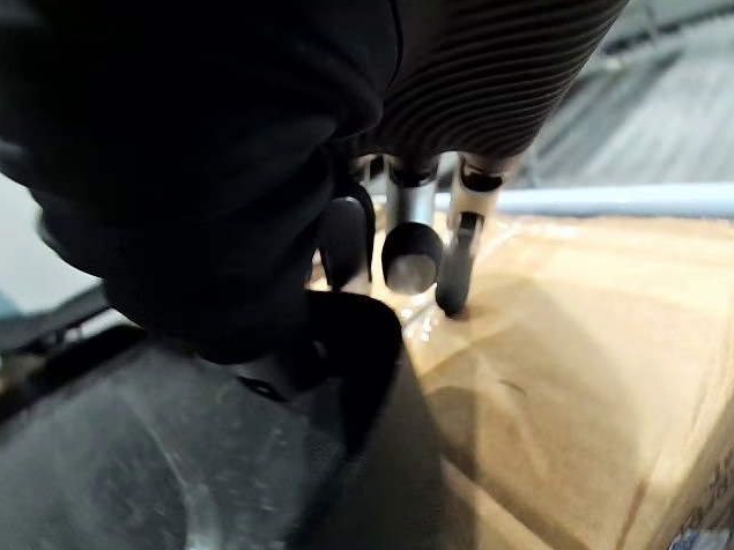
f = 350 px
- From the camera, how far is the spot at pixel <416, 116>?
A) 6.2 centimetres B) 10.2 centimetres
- A
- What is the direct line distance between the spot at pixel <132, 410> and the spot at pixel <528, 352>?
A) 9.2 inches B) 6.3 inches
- B
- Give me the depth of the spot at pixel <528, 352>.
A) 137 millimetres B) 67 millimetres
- A
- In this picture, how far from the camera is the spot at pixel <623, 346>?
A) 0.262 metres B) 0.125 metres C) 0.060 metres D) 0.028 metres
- B
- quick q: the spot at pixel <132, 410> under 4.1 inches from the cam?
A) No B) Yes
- A
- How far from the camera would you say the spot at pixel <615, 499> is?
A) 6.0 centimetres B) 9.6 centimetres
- B
